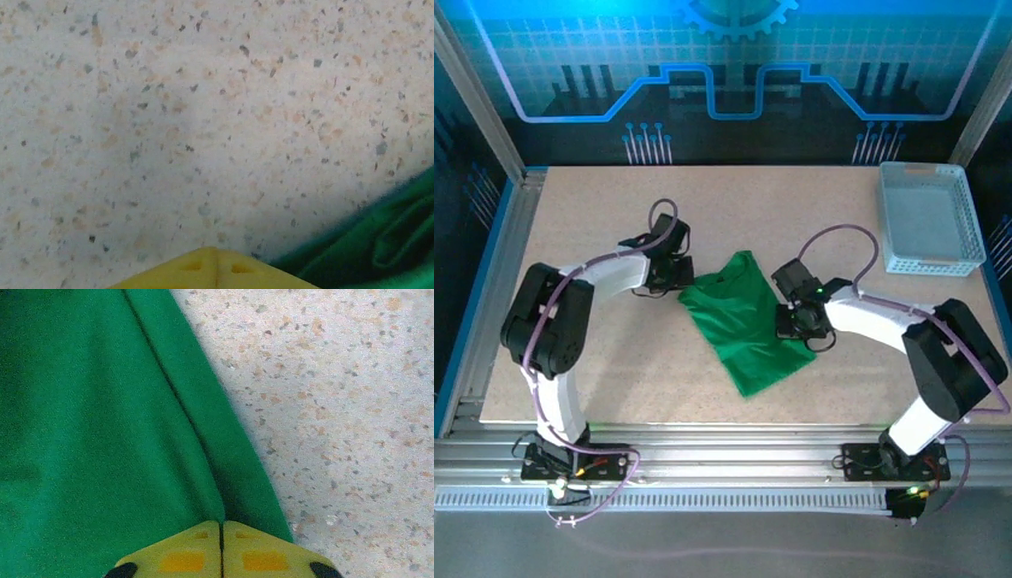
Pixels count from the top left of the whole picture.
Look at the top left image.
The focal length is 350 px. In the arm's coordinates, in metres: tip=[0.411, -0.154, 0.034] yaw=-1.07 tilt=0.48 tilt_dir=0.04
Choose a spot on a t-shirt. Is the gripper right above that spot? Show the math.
T-shirt: at (430, 281)
Where the gripper would land: (202, 243)
Gap right in the picture: about 0.068 m
Gap up in the picture: about -0.010 m
Picture right, in the arm's axes = (cos(yaw), sin(yaw)) = (cos(-1.07), sin(-1.07)) = (0.480, -0.877)
Picture up, in the arm's axes = (-sin(yaw), cos(yaw)) = (0.877, 0.480)
Move = gap right * picture right + gap up * picture up = 0.068 * (0.480, -0.877) + (-0.010) * (0.877, 0.480) = (0.024, -0.064) m
New position = tip + move = (0.411, -0.154) + (0.024, -0.064) = (0.435, -0.218) m
Length of the move = sqrt(0.024^2 + (-0.064)^2) = 0.068 m
Lined up (within 0.02 m)? 0.068 >= 0.02, so no
